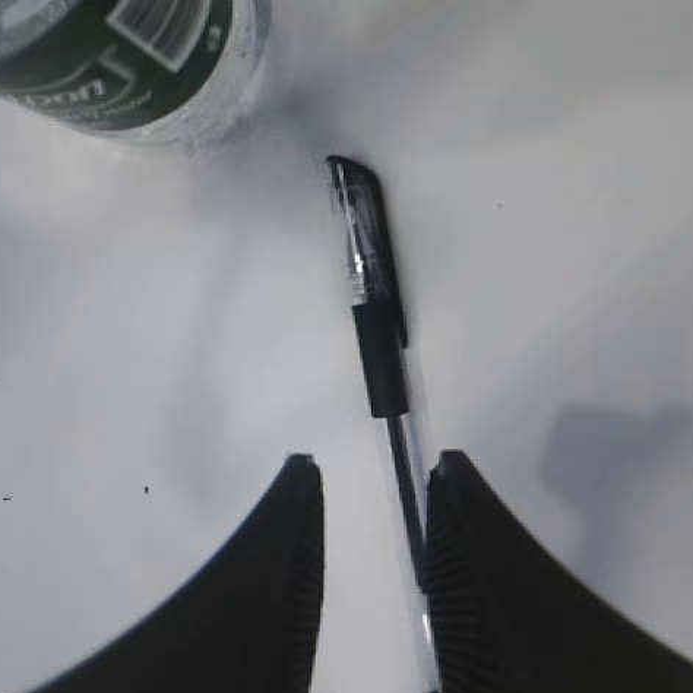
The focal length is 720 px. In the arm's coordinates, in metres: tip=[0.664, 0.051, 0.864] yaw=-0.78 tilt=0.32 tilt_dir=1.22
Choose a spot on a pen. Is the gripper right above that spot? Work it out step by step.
Pen: at (373, 315)
Where the gripper would land: (401, 388)
Offset right in the image ≈ -0.008 m
Offset up in the image ≈ 0.019 m
Image right, in the arm's axes = (cos(yaw), sin(yaw)) = (cos(-0.78), sin(-0.78)) = (0.711, -0.703)
Image up, in the arm's axes = (-sin(yaw), cos(yaw)) = (0.703, 0.711)
Move = offset right · image right + offset up · image up = -0.008 · (0.711, -0.703) + 0.019 · (0.703, 0.711) = (0.008, 0.019) m
Goal = tip + move = (0.664, 0.051) + (0.008, 0.019) = (0.672, 0.070) m
Length of the move = √(0.008² + 0.019²) = 0.021 m
Lined up (within 0.02 m)? 0.021 ≥ 0.02, so no
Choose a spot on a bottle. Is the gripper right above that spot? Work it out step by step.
Bottle: at (98, 59)
Where the gripper would land: (401, 388)
Offset right in the image ≈ -0.053 m
Offset up in the image ≈ 0.072 m
Image right, in the arm's axes = (cos(yaw), sin(yaw)) = (cos(-0.78), sin(-0.78)) = (0.711, -0.703)
Image up, in the arm's axes = (-sin(yaw), cos(yaw)) = (0.703, 0.711)
Move = offset right · image right + offset up · image up = -0.053 · (0.711, -0.703) + 0.072 · (0.703, 0.711) = (0.013, 0.088) m
Goal = tip + move = (0.664, 0.051) + (0.013, 0.088) = (0.677, 0.139) m
Length of the move = √(0.013² + 0.088²) = 0.089 m
Lined up (within 0.02 m)? 0.089 ≥ 0.02, so no
